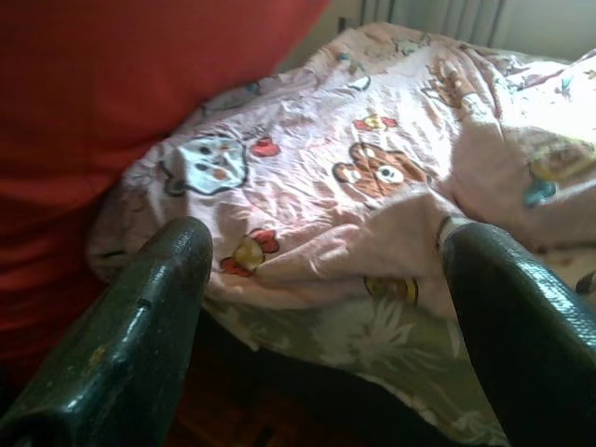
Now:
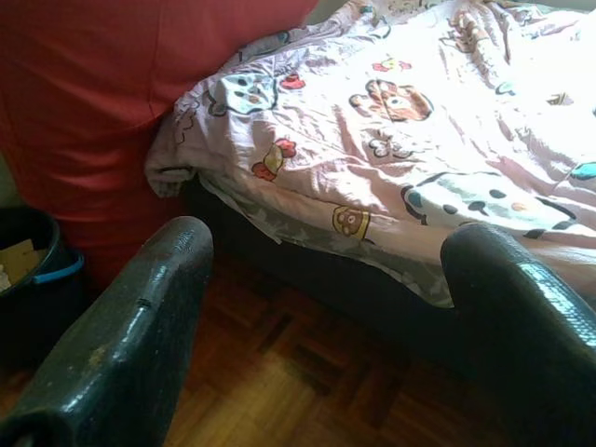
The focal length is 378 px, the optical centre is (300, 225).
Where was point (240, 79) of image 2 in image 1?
[203, 147]
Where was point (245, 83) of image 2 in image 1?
[208, 151]
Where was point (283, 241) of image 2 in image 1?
[261, 348]
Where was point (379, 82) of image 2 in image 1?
[364, 146]
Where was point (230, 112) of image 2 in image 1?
[190, 192]
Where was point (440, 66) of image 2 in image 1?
[427, 122]
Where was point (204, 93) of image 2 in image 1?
[158, 164]
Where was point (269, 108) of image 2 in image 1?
[239, 185]
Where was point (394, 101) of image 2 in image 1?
[385, 173]
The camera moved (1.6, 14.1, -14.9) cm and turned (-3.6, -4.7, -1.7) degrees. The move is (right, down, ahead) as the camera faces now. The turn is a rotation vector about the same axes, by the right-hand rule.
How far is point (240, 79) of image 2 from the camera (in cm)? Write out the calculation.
Same point in image 1: (203, 147)
Lens distortion: small
Corrected for the turn = (203, 147) rotated by (3.6, 4.7, 1.7) degrees = (237, 121)
Disparity in y = 121 - 79 = 42 px
Pixels from centre = 121 - 225 = -104 px
Depth = (focal length × move down - pixels from centre × move ahead) / disparity = (378 × 14.1 - (-104) × (-14.9)) / 42 = (5329.8 - 1549.6) / 42 = 3780.2 / 42 = 90.0 cm
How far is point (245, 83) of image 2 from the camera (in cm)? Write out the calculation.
Same point in image 1: (208, 151)
Lens distortion: small
Corrected for the turn = (208, 151) rotated by (3.6, 4.7, 1.7) degrees = (242, 125)
Disparity in y = 125 - 83 = 42 px
Pixels from centre = 125 - 225 = -100 px
Depth = (focal length × move down - pixels from centre × move ahead) / disparity = (378 × 14.1 - (-100) × (-14.9)) / 42 = (5329.8 - 1490) / 42 = 3839.8 / 42 = 91.4 cm
